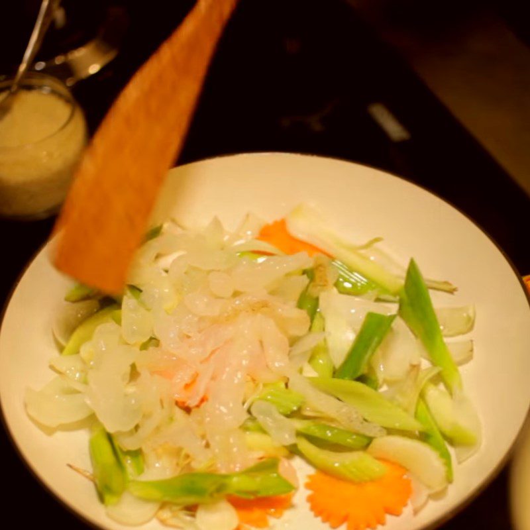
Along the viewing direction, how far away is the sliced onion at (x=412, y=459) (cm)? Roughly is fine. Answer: Close to 50 centimeters.
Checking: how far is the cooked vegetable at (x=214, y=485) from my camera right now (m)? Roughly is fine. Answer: 0.48 meters from the camera.
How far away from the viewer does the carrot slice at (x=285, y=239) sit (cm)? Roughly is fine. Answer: Depth: 60 centimeters.
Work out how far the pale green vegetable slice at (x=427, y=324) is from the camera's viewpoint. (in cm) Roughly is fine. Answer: Somewhere near 55 centimeters.
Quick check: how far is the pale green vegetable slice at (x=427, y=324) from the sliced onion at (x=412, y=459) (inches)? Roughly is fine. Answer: My estimate is 3 inches.
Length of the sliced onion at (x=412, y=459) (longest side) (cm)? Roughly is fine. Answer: 4 centimeters.
